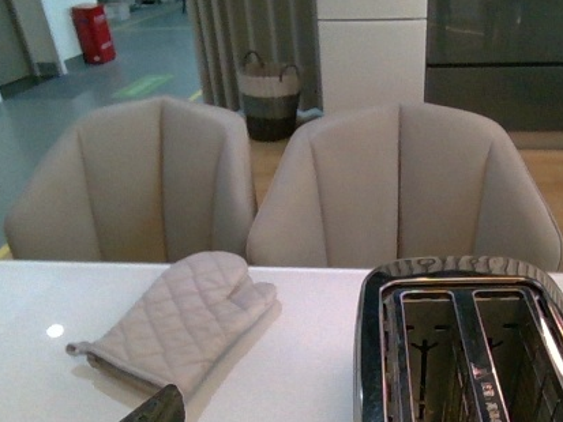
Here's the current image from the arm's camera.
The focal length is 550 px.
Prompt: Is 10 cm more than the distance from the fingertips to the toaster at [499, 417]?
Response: nope

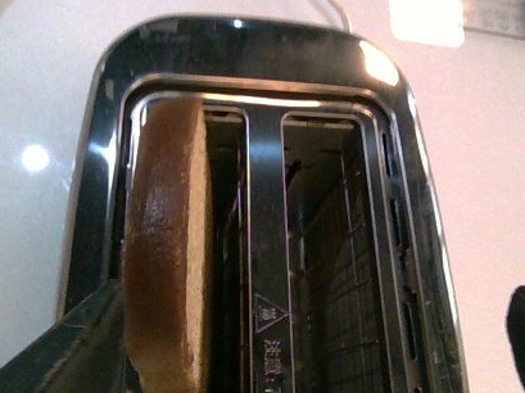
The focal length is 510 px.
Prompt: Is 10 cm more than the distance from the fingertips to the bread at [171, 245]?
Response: yep

